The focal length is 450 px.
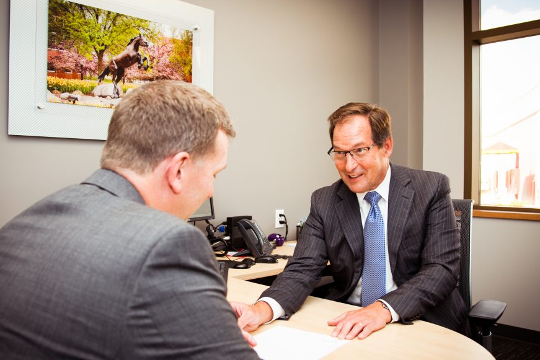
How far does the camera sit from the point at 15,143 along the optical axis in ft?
6.95

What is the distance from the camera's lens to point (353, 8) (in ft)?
13.0

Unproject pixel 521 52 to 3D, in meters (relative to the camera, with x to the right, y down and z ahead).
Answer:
(1.97, -1.00, 3.57)

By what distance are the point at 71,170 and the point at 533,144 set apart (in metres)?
3.29

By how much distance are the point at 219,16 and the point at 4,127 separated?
1.49 metres

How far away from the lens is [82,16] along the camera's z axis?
2.27 m

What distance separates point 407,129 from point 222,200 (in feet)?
6.36

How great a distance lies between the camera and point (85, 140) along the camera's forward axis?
2.36 metres

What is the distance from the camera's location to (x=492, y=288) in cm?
355

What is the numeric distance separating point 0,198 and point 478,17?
12.0 feet

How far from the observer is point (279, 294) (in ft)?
4.92

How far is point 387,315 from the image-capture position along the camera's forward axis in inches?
55.0

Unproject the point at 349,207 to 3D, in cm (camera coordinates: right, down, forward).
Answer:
(33, 11, 184)

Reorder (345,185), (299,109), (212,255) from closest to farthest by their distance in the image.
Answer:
(212,255)
(345,185)
(299,109)

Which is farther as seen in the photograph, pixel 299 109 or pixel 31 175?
pixel 299 109

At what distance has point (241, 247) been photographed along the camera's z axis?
2.76 metres

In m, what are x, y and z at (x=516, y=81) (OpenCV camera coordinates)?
(1.94, -0.78, 3.58)

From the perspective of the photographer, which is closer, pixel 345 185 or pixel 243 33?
pixel 345 185

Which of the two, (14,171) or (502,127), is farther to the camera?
(502,127)

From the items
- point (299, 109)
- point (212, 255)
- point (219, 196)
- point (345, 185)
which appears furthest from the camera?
point (299, 109)

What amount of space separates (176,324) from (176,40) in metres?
2.32

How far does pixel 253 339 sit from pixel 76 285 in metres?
0.70

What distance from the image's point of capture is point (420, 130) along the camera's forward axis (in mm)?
4117
